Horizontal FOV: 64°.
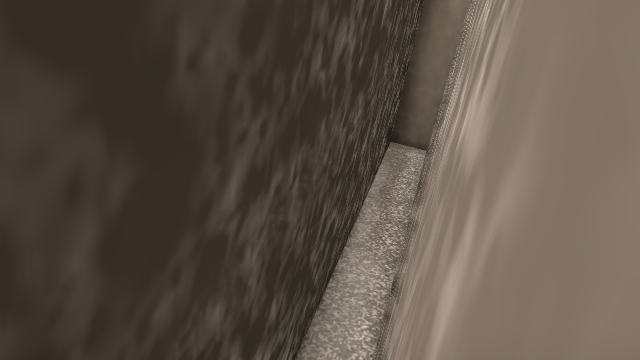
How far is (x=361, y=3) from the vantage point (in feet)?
1.833

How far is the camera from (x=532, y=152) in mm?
71

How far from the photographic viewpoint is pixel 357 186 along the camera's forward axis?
1041 mm

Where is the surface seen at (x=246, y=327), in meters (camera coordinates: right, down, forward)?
(-0.065, 0.130, 0.451)

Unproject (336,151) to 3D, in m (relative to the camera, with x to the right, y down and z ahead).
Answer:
(0.021, -0.037, 0.666)

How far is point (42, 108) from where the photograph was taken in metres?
0.145

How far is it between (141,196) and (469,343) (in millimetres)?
167

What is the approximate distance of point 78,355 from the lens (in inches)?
7.83

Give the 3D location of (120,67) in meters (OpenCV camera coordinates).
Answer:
(-0.068, -0.038, 0.175)

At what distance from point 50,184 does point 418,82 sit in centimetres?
145.4

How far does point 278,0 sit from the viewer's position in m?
0.307

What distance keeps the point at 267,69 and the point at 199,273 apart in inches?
5.17

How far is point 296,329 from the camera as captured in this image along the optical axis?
75.2 cm

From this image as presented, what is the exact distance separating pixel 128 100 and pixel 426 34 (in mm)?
1389

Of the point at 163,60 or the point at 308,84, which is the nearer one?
the point at 163,60

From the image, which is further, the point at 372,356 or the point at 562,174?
the point at 372,356

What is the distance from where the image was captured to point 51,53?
143 mm

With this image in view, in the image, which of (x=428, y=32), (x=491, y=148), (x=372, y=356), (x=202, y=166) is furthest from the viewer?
(x=428, y=32)

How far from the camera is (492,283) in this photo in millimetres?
74

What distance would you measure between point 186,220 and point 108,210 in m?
0.073

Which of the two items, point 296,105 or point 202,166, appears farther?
point 296,105

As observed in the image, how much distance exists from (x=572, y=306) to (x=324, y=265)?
838 millimetres

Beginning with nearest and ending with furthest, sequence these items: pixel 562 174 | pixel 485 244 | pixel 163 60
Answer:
1. pixel 562 174
2. pixel 485 244
3. pixel 163 60
